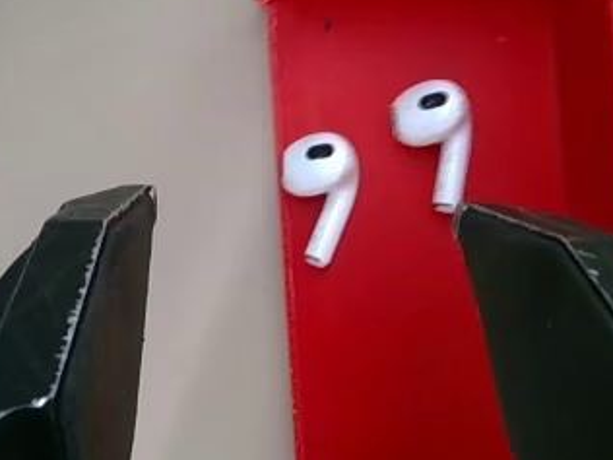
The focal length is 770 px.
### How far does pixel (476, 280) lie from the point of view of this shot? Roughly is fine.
Around 10 cm

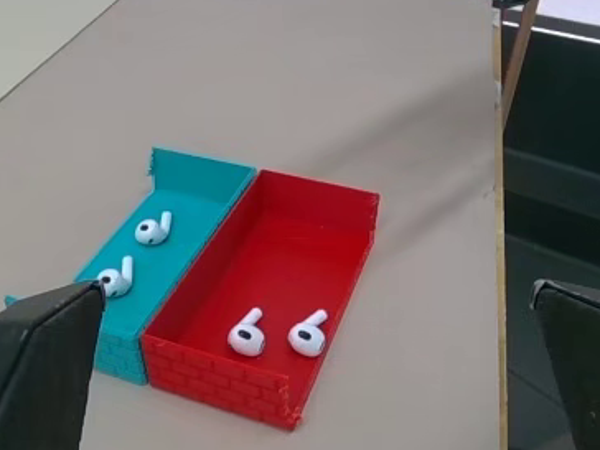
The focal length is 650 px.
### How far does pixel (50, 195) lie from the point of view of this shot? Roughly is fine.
Around 41 cm

